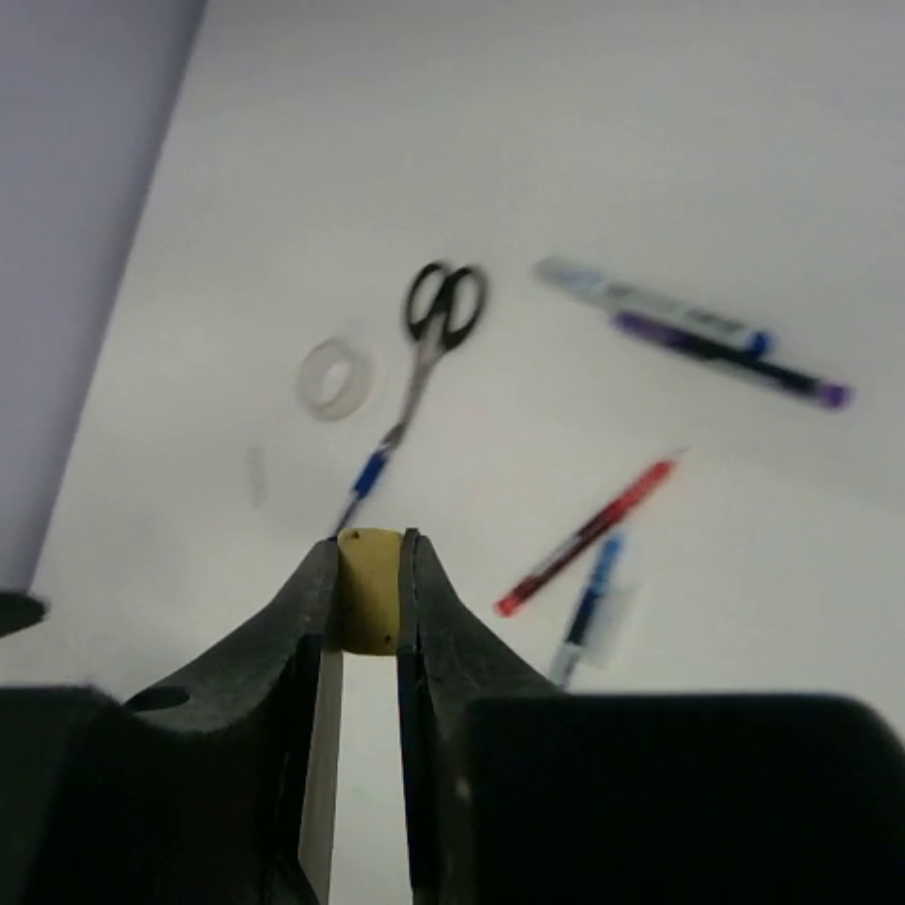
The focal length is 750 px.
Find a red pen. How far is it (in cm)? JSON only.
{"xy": [609, 517], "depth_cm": 35.7}
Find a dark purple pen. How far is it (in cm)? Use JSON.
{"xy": [819, 391], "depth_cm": 30.8}
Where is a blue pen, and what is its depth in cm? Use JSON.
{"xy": [572, 649], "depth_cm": 35.7}
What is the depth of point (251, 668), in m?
0.08
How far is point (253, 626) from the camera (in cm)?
9.8
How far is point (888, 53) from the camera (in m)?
0.32
